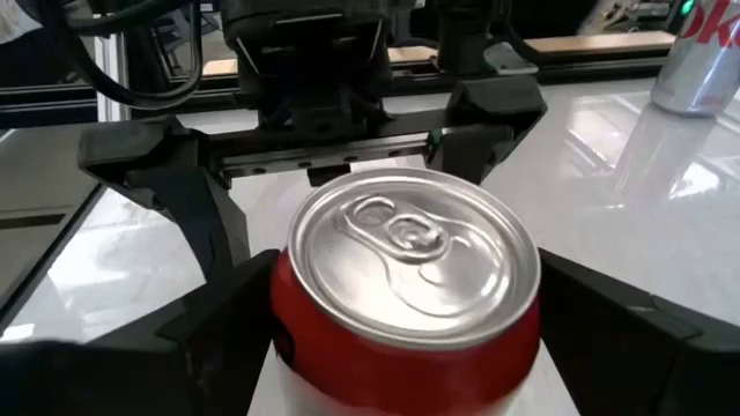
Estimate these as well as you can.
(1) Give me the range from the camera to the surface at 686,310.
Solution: 7.1 centimeters
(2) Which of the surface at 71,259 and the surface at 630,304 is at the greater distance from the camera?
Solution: the surface at 71,259
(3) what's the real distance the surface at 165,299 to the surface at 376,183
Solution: 18.3 centimeters
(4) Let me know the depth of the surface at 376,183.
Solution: 10.0 centimeters
